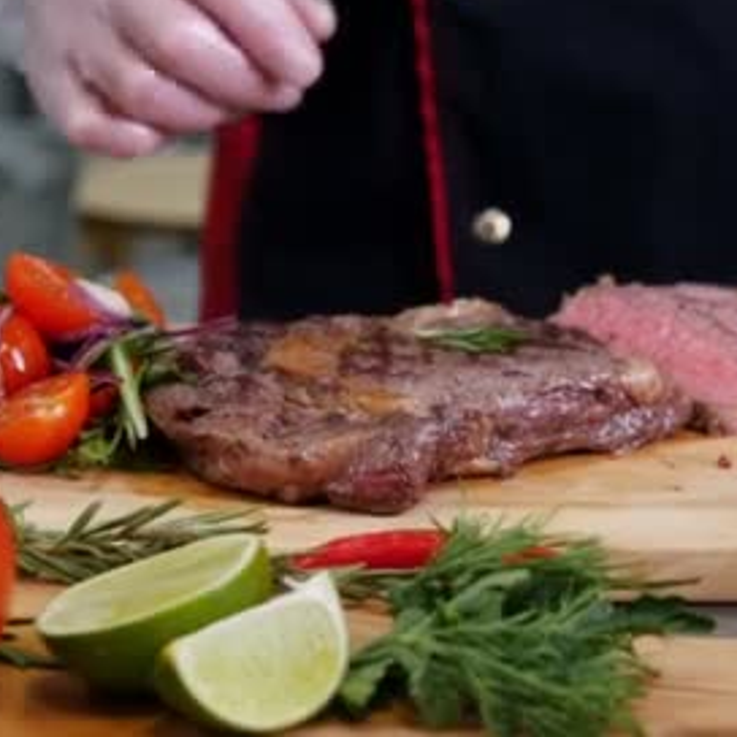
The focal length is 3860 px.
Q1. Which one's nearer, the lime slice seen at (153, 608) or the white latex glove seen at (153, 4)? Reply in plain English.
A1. In this photo, of the lime slice seen at (153, 608) and the white latex glove seen at (153, 4), the one closer to the camera is the lime slice.

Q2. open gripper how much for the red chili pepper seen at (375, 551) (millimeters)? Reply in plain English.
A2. To grasp the red chili pepper seen at (375, 551), the gripper must open about 10 millimeters.

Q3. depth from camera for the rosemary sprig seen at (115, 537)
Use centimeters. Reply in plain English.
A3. The rosemary sprig seen at (115, 537) is at a depth of 108.2 centimeters.

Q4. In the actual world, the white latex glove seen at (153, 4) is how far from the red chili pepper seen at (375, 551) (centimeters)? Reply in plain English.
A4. Measured in 3D, the distance from the white latex glove seen at (153, 4) to the red chili pepper seen at (375, 551) is 27.3 centimeters.

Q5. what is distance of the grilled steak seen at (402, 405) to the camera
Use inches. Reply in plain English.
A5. The range from the camera to the grilled steak seen at (402, 405) is 45.6 inches.

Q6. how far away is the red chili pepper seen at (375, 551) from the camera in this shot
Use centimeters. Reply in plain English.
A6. The red chili pepper seen at (375, 551) sits 107.0 centimeters from the camera.

